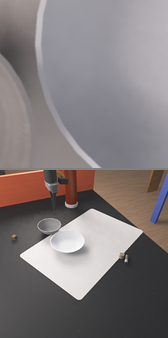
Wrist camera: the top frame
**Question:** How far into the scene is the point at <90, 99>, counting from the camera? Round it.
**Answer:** Approximately 29 cm

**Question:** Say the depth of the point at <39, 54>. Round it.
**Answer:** Approximately 26 cm

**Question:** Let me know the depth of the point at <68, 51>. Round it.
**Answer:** Approximately 28 cm

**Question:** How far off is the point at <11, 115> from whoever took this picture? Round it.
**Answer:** Approximately 28 cm

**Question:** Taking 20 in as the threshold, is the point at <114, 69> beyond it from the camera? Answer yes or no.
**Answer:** No

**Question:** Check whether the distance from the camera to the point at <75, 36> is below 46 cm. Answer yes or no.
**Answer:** Yes

